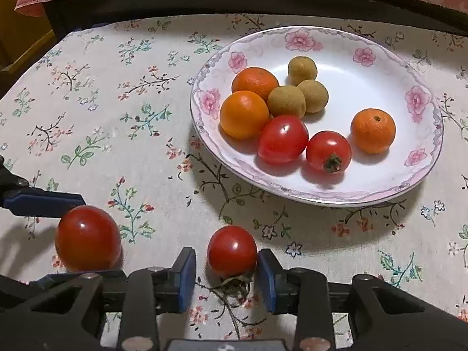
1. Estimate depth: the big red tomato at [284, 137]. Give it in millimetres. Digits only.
181
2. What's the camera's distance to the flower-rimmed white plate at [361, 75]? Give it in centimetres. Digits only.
23
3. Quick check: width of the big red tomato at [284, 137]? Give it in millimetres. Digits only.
28
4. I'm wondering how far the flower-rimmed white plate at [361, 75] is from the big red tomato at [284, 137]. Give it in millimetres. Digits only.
119
